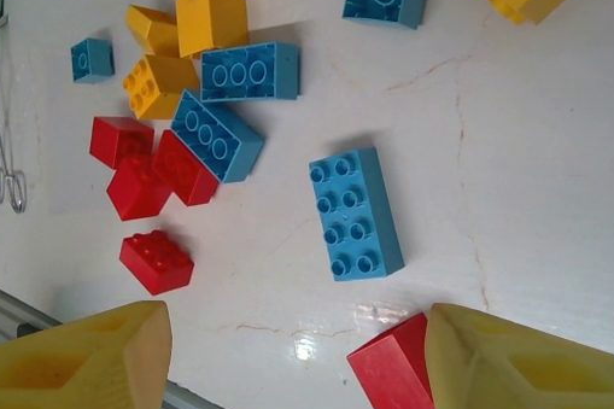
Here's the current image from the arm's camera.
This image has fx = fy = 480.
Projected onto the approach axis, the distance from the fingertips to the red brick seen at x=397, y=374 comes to 8 centimeters.
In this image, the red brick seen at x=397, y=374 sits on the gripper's right.
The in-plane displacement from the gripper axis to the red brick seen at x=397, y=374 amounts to 5 centimeters right and 11 centimeters down.
